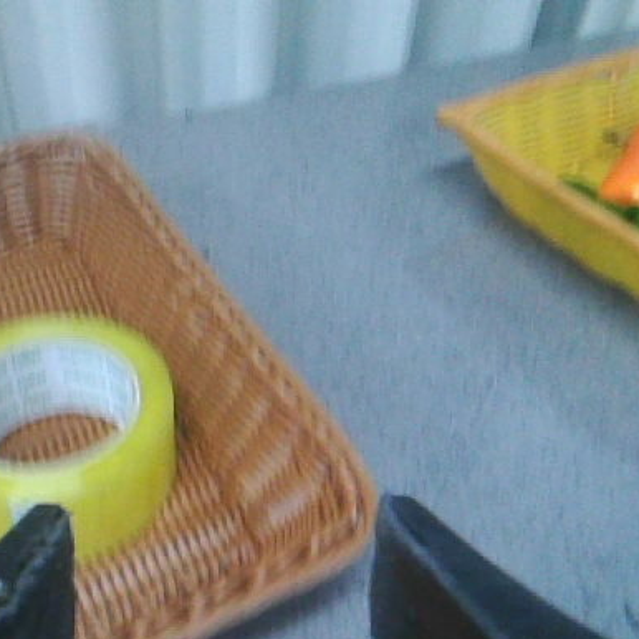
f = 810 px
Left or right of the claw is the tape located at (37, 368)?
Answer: left
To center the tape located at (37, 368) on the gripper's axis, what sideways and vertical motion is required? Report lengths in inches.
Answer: left by 3.1, then down by 2.4
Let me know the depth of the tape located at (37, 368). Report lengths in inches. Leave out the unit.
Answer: 14.7
